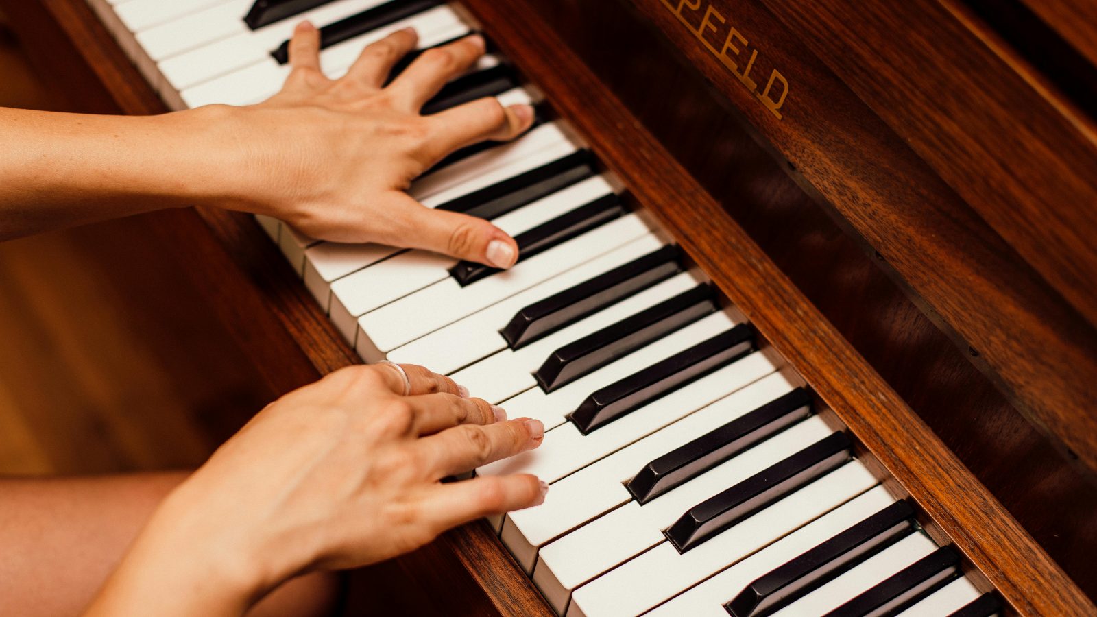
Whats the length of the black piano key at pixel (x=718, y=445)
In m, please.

My estimate is 0.092 m.

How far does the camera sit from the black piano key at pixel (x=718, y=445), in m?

That's 0.661 m.

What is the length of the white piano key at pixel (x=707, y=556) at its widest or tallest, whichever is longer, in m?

It's about 0.144 m long.

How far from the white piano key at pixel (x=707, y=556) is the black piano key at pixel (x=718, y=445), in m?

They're about 0.052 m apart.

